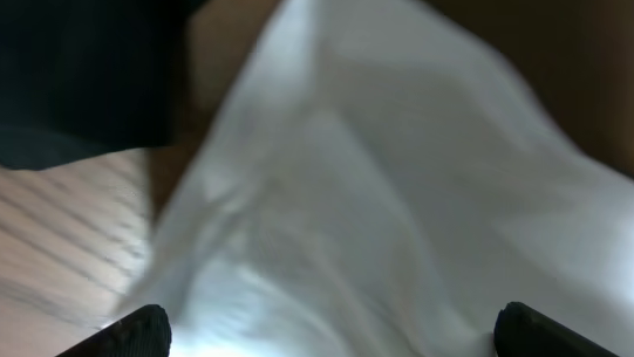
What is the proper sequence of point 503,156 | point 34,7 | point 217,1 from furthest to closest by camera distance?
point 503,156, point 217,1, point 34,7

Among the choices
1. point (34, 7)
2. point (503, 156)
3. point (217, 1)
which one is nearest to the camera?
point (34, 7)

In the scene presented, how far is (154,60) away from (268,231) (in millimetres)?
59

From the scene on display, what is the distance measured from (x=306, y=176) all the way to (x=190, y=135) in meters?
0.037

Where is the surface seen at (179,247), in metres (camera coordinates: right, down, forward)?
(-0.043, 0.022, 0.121)

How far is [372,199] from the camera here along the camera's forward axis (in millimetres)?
127

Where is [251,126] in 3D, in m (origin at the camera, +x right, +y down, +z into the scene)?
(-0.020, -0.015, 0.116)

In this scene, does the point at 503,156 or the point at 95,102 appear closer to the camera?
the point at 95,102

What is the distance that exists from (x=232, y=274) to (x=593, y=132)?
13.7 cm

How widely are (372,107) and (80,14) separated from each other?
77 mm

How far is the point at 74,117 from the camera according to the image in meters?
0.087

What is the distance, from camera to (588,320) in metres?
0.150

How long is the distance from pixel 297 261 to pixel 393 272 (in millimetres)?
34

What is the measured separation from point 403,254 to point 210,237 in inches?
2.58

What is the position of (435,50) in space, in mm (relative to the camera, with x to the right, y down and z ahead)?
(37, -40, 119)

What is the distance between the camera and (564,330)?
7.3 centimetres

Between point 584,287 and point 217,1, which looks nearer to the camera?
point 217,1

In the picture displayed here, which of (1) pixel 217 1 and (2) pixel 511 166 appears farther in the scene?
(2) pixel 511 166

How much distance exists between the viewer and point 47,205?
0.371ft

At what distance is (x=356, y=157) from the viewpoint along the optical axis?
12.3cm

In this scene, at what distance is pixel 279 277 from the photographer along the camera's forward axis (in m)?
0.127

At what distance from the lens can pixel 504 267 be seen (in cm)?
13.9

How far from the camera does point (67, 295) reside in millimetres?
119
